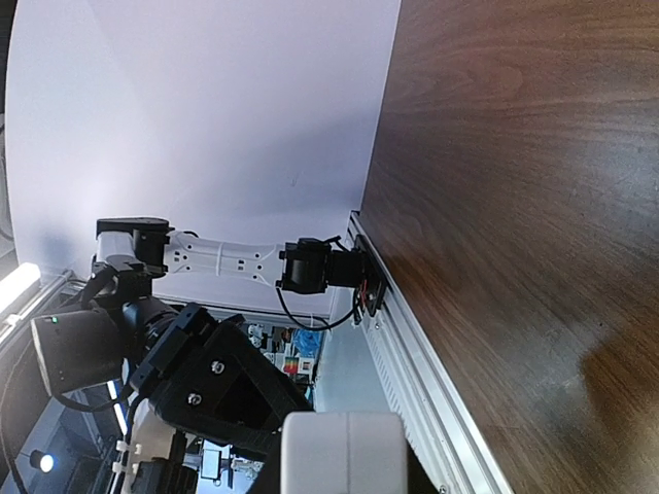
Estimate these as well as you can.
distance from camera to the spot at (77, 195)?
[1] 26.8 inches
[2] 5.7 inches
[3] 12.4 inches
[1] 26.8 inches

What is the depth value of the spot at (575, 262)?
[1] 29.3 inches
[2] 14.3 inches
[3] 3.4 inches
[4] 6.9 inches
[4] 6.9 inches

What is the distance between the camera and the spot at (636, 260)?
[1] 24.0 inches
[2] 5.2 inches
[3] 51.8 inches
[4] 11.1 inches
[2] 5.2 inches

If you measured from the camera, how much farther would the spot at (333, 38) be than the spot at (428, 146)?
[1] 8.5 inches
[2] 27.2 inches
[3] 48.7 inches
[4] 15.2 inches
[1] 8.5 inches

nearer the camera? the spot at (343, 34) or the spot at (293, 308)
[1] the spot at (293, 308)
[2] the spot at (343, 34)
[2] the spot at (343, 34)

